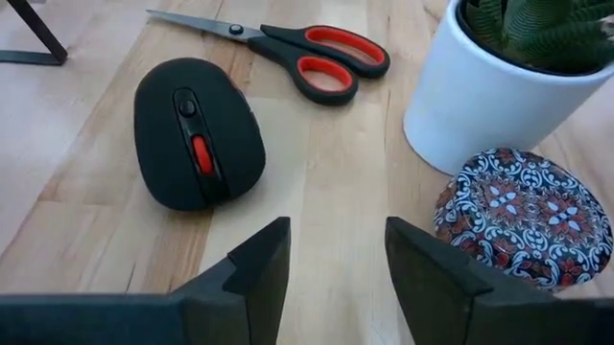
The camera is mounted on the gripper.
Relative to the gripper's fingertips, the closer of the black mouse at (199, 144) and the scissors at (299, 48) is the black mouse.
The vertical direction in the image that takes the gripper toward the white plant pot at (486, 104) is up.
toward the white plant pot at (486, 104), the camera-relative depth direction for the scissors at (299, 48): closer
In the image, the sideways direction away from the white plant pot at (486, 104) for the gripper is left.
